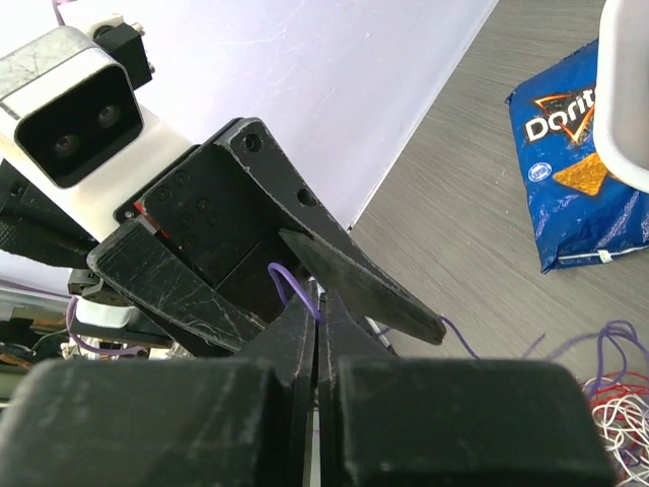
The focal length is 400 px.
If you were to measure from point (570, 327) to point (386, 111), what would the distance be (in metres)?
0.543

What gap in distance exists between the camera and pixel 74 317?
1.512 ft

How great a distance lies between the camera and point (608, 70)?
1.254 ft

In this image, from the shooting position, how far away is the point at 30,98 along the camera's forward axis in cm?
12.2

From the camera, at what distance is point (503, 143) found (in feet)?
2.037

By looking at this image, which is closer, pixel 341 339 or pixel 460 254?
pixel 341 339

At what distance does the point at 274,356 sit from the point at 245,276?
0.106m

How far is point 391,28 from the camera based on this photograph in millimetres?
743

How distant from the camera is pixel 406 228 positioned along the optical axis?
73.6 centimetres

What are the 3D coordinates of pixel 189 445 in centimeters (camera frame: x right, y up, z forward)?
(-1.1, -1.6, 3.0)

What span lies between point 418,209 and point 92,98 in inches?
25.13

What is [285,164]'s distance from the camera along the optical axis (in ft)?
0.561

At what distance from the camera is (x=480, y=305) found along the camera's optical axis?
0.570 m

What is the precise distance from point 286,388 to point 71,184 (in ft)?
0.490

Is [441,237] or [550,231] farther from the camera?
[441,237]

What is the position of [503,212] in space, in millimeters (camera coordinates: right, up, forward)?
(262, 45, 585)

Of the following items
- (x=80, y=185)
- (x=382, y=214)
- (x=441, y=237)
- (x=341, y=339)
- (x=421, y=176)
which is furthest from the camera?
(x=382, y=214)

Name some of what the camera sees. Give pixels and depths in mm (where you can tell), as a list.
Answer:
- chip bag (578, 183): 483 mm
- purple cable (289, 276)
